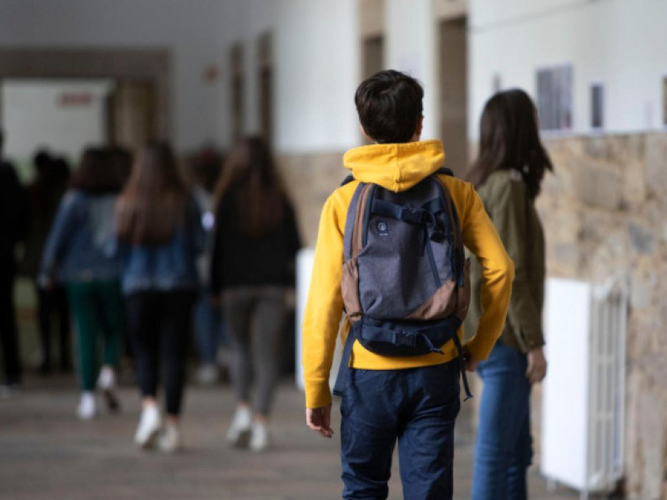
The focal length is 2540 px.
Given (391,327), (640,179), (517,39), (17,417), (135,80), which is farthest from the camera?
(135,80)

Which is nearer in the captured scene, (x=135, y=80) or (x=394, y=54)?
(x=394, y=54)

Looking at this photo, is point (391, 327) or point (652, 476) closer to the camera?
point (391, 327)

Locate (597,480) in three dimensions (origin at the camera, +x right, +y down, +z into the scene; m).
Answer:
(1.02, 0.89, 9.85)

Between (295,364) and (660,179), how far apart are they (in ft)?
28.4

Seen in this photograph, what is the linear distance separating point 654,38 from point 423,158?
3396 millimetres

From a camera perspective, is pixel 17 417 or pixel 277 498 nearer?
pixel 277 498

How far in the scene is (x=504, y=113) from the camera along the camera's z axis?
7.71 metres

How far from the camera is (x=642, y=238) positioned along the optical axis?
9448 millimetres

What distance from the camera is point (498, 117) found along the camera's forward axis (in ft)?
25.4

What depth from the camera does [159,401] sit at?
1567 centimetres

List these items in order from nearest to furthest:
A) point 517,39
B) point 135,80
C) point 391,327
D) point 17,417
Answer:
point 391,327 → point 517,39 → point 17,417 → point 135,80

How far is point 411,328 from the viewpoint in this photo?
19.5 ft

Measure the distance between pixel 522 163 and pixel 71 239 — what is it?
689cm

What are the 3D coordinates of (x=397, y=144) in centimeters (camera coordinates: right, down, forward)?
(15, -25, 595)

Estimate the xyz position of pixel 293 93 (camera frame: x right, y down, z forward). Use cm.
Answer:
(-31, -123, 1988)

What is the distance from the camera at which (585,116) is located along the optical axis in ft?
33.9

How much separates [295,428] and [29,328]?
37.0 ft

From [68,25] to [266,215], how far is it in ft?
44.0

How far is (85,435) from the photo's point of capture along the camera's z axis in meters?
13.4

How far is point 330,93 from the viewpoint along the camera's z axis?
17.7 m

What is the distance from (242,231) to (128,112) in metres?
18.0

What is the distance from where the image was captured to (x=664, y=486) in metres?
9.33
